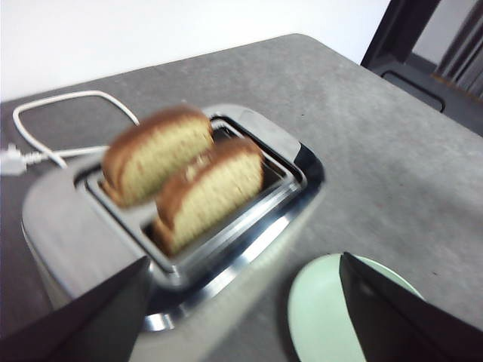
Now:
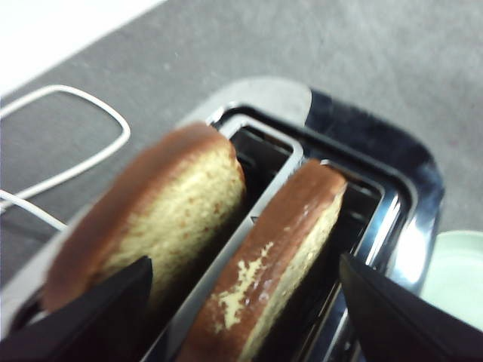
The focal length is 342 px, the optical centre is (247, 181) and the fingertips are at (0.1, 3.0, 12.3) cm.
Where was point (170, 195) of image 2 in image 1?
[175, 132]
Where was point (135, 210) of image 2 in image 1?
[158, 126]
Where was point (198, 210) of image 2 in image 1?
[184, 152]
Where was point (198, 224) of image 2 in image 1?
[181, 161]
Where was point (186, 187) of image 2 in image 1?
[182, 133]
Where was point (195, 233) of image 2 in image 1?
[178, 165]
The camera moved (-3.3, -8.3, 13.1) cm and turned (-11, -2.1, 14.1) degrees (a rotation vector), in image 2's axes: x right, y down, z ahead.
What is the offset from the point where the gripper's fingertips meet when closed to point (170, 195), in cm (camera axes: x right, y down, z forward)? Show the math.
Same point in image 1: (175, 132)
Lens distortion: small
Corrected for the turn = (175, 132) rotated by (11, 2.1, -14.1) degrees = (167, 82)
Parallax in y = 82 - 195 = -113 px
Pixels from centre = 82 - 181 = -99 px
Depth = (focal length × move down - pixels from centre × move ahead) / parallax = (342 × (-8.3) - (-99) × 13.1) / (-113) = (-2838.6 - (-1296.9)) / (-113) = -1541.7 / (-113) = 13.6 cm
Right of the camera = (x - centre x) × depth / focal length = (170 - 247) × 13.6 / 342 = -3.1 cm
Down from the camera = (y - centre y) × depth / focal length = (195 - 181) × 13.6 / 342 = 0.6 cm
Offset = (right, down, depth) - fingertips = (-3.1, 0.6, 13.6) - (0.1, 3.0, 12.3) = (-3.2, -2.4, 1.3) cm
Would closing now pinch that exact spot? no
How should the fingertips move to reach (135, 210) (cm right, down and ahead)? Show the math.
Same point in image 1: (158, 126)
Lens distortion: small
Corrected for the turn = (158, 126) rotated by (11, 2.1, -14.1) degrees = (148, 80)
Parallax in y = 80 - 210 = -130 px
Pixels from centre = 80 - 181 = -101 px
Depth = (focal length × move down - pixels from centre × move ahead) / parallax = (342 × (-8.3) - (-101) × 13.1) / (-130) = (-2838.6 - (-1323.1)) / (-130) = -1515.5 / (-130) = 11.7 cm
Right of the camera = (x - centre x) × depth / focal length = (135 - 247) × 11.7 / 342 = -3.8 cm
Down from the camera = (y - centre y) × depth / focal length = (210 - 181) × 11.7 / 342 = 1.0 cm
Offset = (right, down, depth) - fingertips = (-3.8, 1.0, 11.7) - (0.1, 3.0, 12.3) = (-3.9, -2.0, -0.6) cm
Would closing now pinch that exact spot? no
